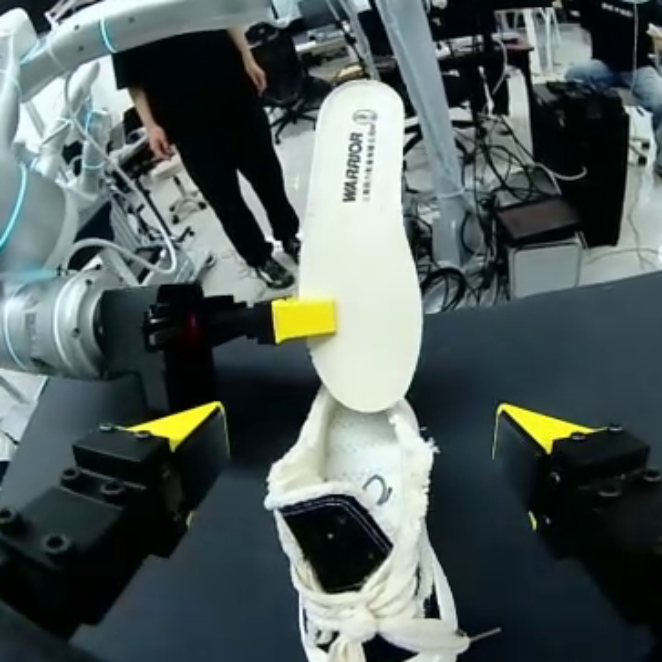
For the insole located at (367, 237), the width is seventy millimetres.
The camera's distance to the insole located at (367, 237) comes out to two hundred forty-eight millimetres.
